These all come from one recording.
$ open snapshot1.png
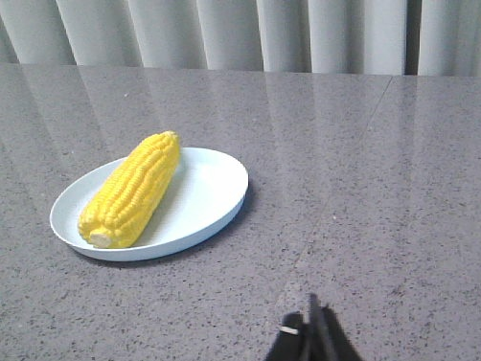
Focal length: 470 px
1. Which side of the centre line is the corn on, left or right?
Left.
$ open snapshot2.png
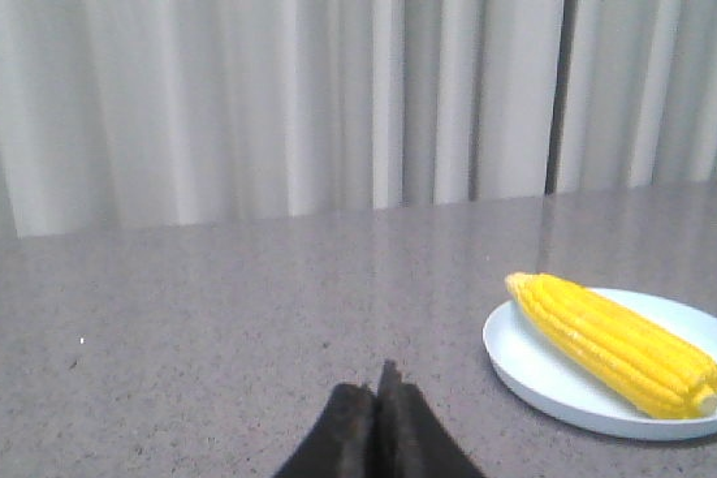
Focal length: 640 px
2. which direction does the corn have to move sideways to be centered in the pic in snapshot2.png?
Left.
